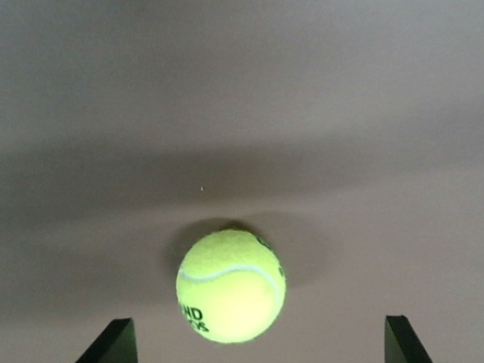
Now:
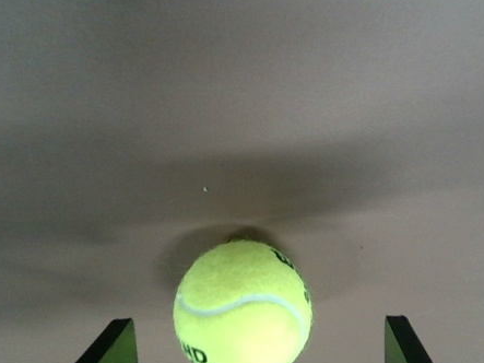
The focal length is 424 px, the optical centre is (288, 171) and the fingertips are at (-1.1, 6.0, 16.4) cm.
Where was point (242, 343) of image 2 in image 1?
[229, 302]
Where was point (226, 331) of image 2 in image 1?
[217, 292]
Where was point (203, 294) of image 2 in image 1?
[200, 265]
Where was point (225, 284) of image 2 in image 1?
[217, 257]
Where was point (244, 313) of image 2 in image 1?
[231, 278]
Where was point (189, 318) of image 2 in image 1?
[188, 285]
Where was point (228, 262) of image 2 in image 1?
[219, 242]
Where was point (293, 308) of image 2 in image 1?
[269, 277]
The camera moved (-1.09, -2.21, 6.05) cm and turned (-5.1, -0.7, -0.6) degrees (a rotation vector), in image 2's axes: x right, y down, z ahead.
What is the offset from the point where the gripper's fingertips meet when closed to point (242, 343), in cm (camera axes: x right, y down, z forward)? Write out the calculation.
Same point in image 1: (229, 302)
Lens distortion: small
Corrected for the turn = (229, 302) rotated by (5.1, 0.7, 0.6) degrees = (234, 261)
Disparity in y = 261 - 343 = -82 px
Pixels from centre = 261 - 171 = 90 px
Depth = (focal length * move down - pixels from centre * move ahead) / disparity = (424 * (-2.21) - 90 * 6.05) / (-82) = (-937.04 - 544.5) / (-82) = -1481.54 / (-82) = 18.1 cm
Right of the camera = (x - centre x) * depth / focal length = (242 - 288) * 18.1 / 424 = -2.0 cm
Down from the camera = (y - centre y) * depth / focal length = (343 - 171) * 18.1 / 424 = 7.3 cm
From the fingertips = (right, down, depth) - fingertips = (-2.0, 7.3, 18.1) - (-1.1, 6.0, 16.4) = (-0.9, 1.3, 1.7) cm
If I closed now, would that point be between the fingertips? maybe
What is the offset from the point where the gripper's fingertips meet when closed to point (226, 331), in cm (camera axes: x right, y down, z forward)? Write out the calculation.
Same point in image 1: (217, 292)
Lens distortion: small
Corrected for the turn = (217, 292) rotated by (5.1, 0.7, 0.6) degrees = (223, 251)
Disparity in y = 251 - 331 = -80 px
Pixels from centre = 251 - 171 = 80 px
Depth = (focal length * move down - pixels from centre * move ahead) / disparity = (424 * (-2.21) - 80 * 6.05) / (-80) = (-937.04 - 484) / (-80) = -1421.04 / (-80) = 17.8 cm
Right of the camera = (x - centre x) * depth / focal length = (226 - 288) * 17.8 / 424 = -2.6 cm
Down from the camera = (y - centre y) * depth / focal length = (331 - 171) * 17.8 / 424 = 6.7 cm
From the fingertips = (right, down, depth) - fingertips = (-2.6, 6.7, 17.8) - (-1.1, 6.0, 16.4) = (-1.5, 0.7, 1.4) cm
If I closed now, would that point be between the fingertips? maybe
